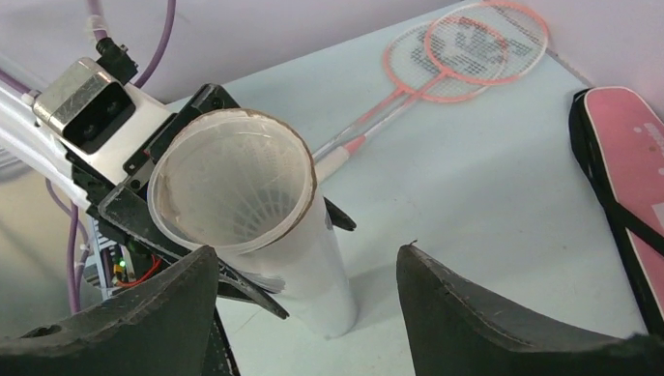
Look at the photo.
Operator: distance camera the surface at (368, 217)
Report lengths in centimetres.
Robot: 60.3 centimetres
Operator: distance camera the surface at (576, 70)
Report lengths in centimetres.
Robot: 77.7 centimetres
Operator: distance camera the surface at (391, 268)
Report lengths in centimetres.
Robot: 56.0 centimetres
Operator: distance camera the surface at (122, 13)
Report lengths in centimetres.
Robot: 63.1 centimetres
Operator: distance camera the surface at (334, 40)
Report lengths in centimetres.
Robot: 86.4 centimetres
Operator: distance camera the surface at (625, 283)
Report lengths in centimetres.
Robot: 54.6 centimetres
